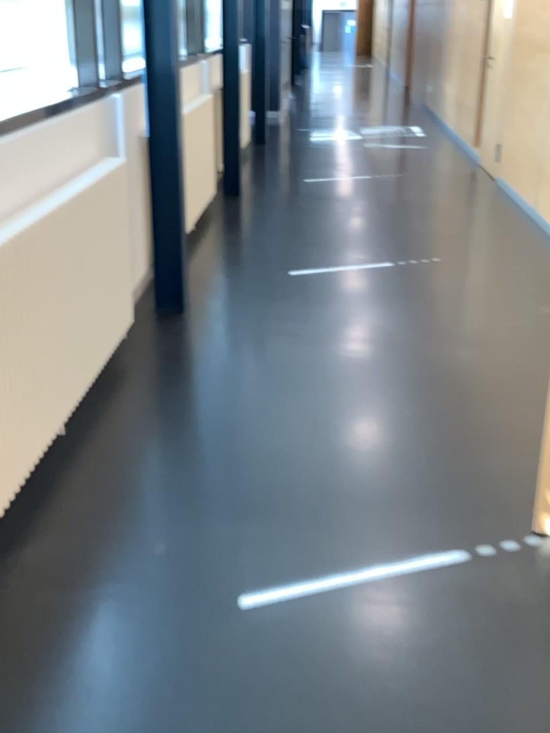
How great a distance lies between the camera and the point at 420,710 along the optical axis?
2.02m

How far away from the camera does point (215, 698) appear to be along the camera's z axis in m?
2.05

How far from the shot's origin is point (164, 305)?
4619 millimetres

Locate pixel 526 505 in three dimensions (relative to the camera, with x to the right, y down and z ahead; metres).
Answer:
(0.79, 0.44, 2.88)

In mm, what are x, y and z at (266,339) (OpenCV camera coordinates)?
(-38, -127, 4280)

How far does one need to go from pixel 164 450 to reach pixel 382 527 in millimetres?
859

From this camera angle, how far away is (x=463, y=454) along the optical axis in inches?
126

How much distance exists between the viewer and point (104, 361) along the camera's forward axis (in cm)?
388

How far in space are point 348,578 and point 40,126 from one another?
182cm

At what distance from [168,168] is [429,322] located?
1.46 metres

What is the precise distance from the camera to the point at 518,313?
14.9 feet

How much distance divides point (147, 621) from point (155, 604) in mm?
72

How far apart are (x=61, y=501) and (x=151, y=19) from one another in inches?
93.8

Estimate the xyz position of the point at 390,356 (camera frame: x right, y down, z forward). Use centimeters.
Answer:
(51, -4, 407)

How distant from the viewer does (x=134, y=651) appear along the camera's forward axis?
219cm

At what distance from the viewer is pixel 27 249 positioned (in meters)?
2.74

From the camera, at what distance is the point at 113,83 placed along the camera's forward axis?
4.09 meters

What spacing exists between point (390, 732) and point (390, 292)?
127 inches
